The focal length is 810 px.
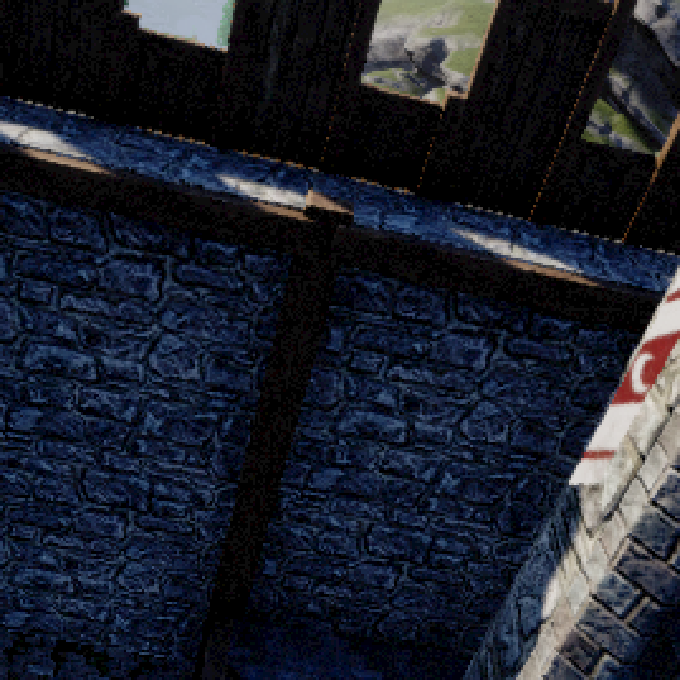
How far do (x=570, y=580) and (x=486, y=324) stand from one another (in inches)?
89.0

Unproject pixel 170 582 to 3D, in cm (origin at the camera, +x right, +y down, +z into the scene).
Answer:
(-191, 273, 892)

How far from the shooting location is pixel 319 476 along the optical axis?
8.11 m

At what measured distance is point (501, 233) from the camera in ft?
23.8

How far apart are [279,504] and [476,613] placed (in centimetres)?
271

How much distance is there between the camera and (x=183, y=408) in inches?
302

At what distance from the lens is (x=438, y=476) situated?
8.10m

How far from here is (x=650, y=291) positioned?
7.03 metres

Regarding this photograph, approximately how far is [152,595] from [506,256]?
18.0ft

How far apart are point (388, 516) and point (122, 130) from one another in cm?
459

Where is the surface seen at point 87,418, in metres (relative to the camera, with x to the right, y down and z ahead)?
(-2.46, 0.77, 7.75)

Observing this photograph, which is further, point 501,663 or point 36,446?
point 36,446

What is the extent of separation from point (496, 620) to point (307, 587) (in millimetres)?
2281

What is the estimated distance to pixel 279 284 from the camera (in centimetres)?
700

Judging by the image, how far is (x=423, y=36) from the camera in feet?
206

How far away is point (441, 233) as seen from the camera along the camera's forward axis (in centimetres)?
690

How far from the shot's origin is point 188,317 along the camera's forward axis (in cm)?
717

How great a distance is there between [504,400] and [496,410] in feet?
0.43

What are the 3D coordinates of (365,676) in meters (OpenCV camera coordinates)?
(0.26, 3.76, 8.92)
